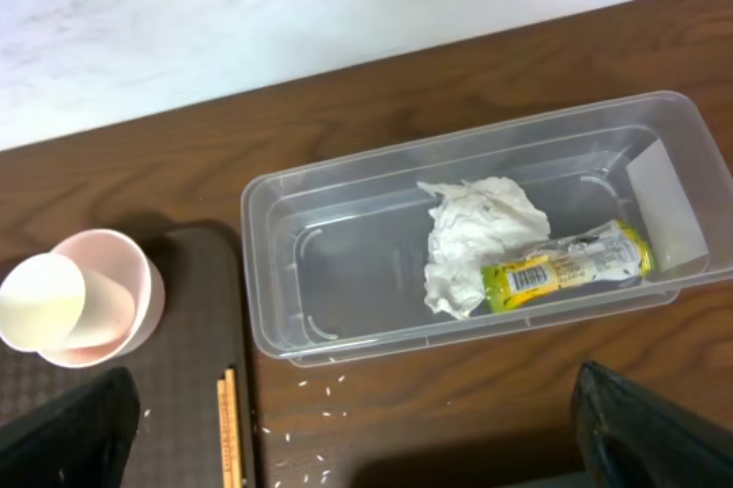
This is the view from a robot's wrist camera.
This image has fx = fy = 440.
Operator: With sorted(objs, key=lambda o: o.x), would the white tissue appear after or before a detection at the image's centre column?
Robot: after
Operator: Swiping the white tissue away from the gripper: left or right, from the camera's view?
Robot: right
